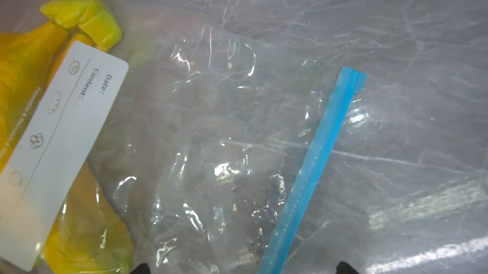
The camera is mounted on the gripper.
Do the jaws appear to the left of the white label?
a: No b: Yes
a

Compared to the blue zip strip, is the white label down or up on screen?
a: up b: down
b

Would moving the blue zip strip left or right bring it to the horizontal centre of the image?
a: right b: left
b

